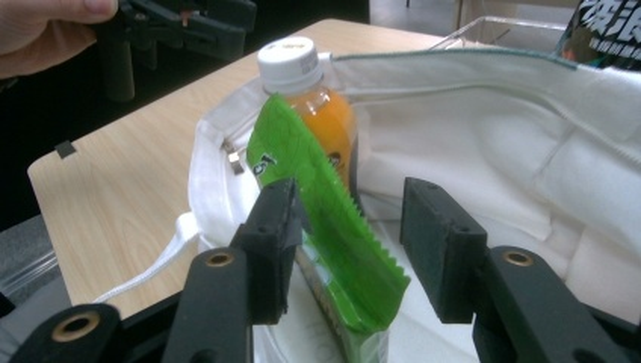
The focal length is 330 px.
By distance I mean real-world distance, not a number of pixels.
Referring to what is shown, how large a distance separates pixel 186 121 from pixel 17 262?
122.4 cm

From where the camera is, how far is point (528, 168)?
0.206 metres

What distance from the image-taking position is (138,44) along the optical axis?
0.226m

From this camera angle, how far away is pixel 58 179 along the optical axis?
42.4 cm

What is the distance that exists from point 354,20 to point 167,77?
0.876 metres

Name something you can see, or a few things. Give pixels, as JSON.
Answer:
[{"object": "green packet", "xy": [316, 197]}]

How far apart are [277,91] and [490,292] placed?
0.129m

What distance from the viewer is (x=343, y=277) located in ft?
0.331

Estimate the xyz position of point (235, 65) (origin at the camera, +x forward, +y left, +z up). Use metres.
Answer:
(0.593, 0.154, 0.210)

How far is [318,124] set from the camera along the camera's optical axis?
16.9 centimetres

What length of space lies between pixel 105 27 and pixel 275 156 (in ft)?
0.648

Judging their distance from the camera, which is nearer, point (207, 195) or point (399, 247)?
point (207, 195)

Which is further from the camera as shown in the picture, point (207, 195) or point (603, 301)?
point (207, 195)

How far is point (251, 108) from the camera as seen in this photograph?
0.285 metres

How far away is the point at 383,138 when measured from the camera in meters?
0.295

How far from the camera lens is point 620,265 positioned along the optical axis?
15.9 centimetres

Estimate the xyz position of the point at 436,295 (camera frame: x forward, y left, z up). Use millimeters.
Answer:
(79, -28, -27)

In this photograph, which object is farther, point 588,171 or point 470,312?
point 588,171
